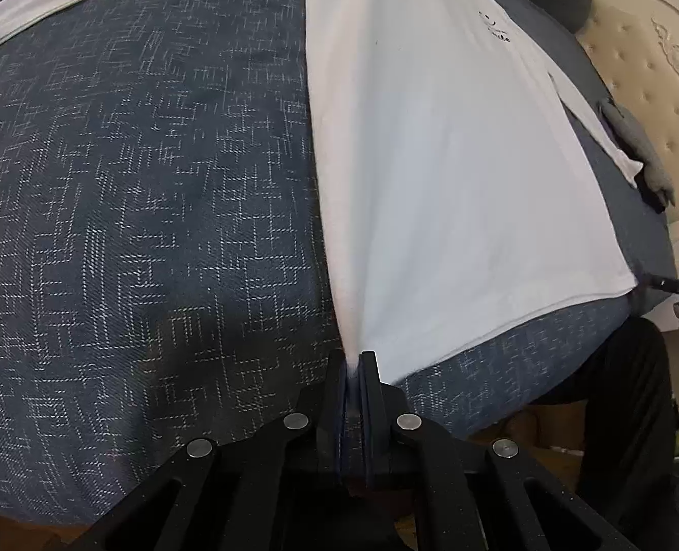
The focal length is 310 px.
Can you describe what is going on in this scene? A black two-fingered gripper is holding the edge of a white long-sleeved garment on a bed. The bed has a dark blue cover with a pattern of short pale lines, and a cream tufted surface is visible in the top right corner. Another gripper arm reaches in from the right, near a corner of the garment.
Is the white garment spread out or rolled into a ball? It is spread out across the bed.
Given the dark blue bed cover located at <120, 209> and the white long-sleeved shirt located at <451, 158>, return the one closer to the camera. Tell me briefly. the dark blue bed cover
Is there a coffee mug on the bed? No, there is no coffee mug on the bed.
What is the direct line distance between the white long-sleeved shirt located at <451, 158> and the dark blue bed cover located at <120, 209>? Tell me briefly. Straight line: 19.9cm.
